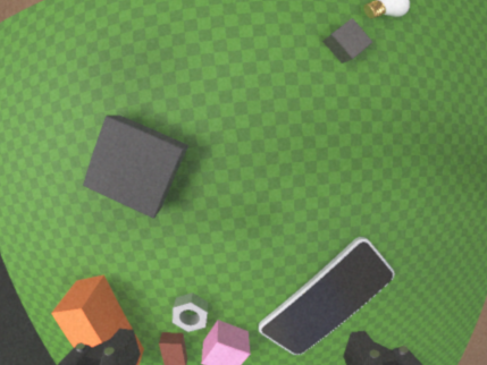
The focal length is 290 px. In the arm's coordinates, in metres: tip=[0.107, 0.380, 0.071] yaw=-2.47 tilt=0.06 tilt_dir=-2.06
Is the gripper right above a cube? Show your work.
Cube: at (225, 347)
Going straight down, the gripper lands at: (235, 237)
Offset right in the image: about -0.010 m
Offset up in the image: about -0.098 m
Image right, in the arm's axes = (cos(yaw), sin(yaw)) = (cos(-2.47), sin(-2.47)) = (-0.783, -0.622)
Image up, in the arm's axes = (-sin(yaw), cos(yaw)) = (0.622, -0.783)
Move = offset right * image right + offset up * image up = -0.010 * (-0.783, -0.622) + (-0.098) * (0.622, -0.783) = (-0.053, 0.083) m
Goal = tip + move = (0.107, 0.380) + (-0.053, 0.083) = (0.054, 0.463) m
Distance to move = sqrt((-0.053)^2 + 0.083^2) = 0.098 m
Lined up (within 0.02 m)? 0.098 >= 0.02, so no
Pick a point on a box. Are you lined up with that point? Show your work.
Box: at (134, 164)
Going straight down, the gripper lands at: (235, 237)
Offset right in the image: about -0.074 m
Offset up in the image: about 0.071 m
Image right, in the arm's axes = (cos(yaw), sin(yaw)) = (cos(-2.47), sin(-2.47)) = (-0.783, -0.622)
Image up, in the arm's axes = (-sin(yaw), cos(yaw)) = (0.622, -0.783)
Move = offset right * image right + offset up * image up = -0.074 * (-0.783, -0.622) + 0.071 * (0.622, -0.783) = (0.102, -0.010) m
Goal = tip + move = (0.107, 0.380) + (0.102, -0.010) = (0.209, 0.370) m
Distance to move = sqrt(0.102^2 + (-0.010)^2) = 0.102 m
Lined up (within 0.02 m)? 0.102 >= 0.02, so no
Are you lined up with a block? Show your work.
Block: at (92, 314)
Going straight down, the gripper lands at: (235, 237)
Offset right in the image: about -0.127 m
Offset up in the image: about -0.054 m
Image right, in the arm's axes = (cos(yaw), sin(yaw)) = (cos(-2.47), sin(-2.47)) = (-0.783, -0.622)
Image up, in the arm's axes = (-sin(yaw), cos(yaw)) = (0.622, -0.783)
Move = offset right * image right + offset up * image up = -0.127 * (-0.783, -0.622) + (-0.054) * (0.622, -0.783) = (0.066, 0.121) m
Goal = tip + move = (0.107, 0.380) + (0.066, 0.121) = (0.173, 0.501) m
Distance to move = sqrt(0.066^2 + 0.121^2) = 0.138 m
Lined up (within 0.02 m)? 0.138 >= 0.02, so no
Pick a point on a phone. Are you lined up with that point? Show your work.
Phone: at (328, 298)
Going straight down, the gripper lands at: (235, 237)
Offset right in the image: about 0.093 m
Offset up in the image: about -0.065 m
Image right, in the arm's axes = (cos(yaw), sin(yaw)) = (cos(-2.47), sin(-2.47)) = (-0.783, -0.622)
Image up, in the arm's axes = (-sin(yaw), cos(yaw)) = (0.622, -0.783)
Move = offset right * image right + offset up * image up = 0.093 * (-0.783, -0.622) + (-0.065) * (0.622, -0.783) = (-0.113, -0.007) m
Goal = tip + move = (0.107, 0.380) + (-0.113, -0.007) = (-0.006, 0.373) m
Distance to move = sqrt((-0.113)^2 + (-0.007)^2) = 0.113 m
Lined up (within 0.02 m)? 0.113 >= 0.02, so no
